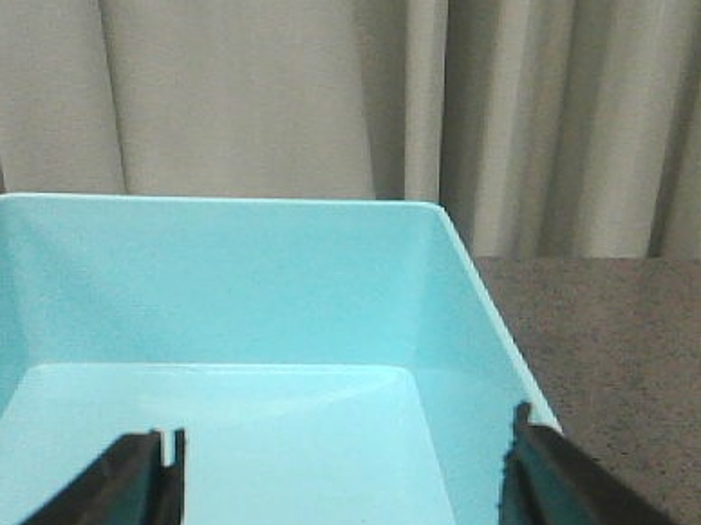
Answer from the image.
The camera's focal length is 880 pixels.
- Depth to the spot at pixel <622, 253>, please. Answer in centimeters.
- Roughly 71.5 cm from the viewpoint.
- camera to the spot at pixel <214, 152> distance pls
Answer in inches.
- Maybe 25.5 in.
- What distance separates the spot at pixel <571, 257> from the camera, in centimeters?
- The camera is 69.6 cm from the spot at pixel <571, 257>.
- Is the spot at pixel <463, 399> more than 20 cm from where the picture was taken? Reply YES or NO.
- YES.
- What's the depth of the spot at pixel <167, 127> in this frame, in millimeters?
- Close to 641 mm.
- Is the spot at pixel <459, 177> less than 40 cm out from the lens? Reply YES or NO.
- NO.
